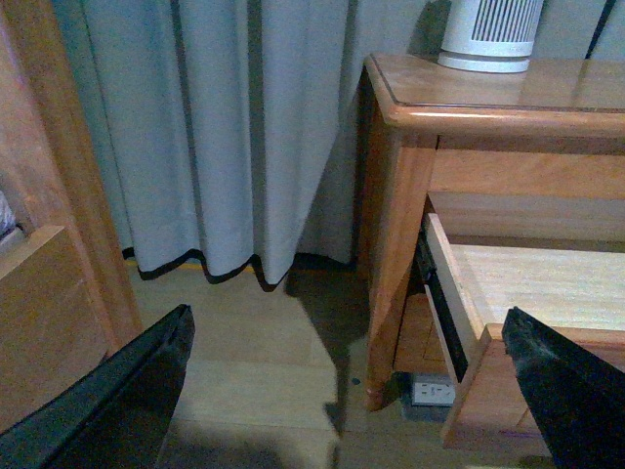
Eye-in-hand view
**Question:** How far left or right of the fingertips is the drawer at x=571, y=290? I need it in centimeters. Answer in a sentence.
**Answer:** To line the gripper up with the drawer at x=571, y=290, it needs to move 24.9 cm right.

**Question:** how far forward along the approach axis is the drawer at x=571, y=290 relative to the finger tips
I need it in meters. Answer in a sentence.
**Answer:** The gripper's remaining advance to be level with the drawer at x=571, y=290 is 0.229 m.

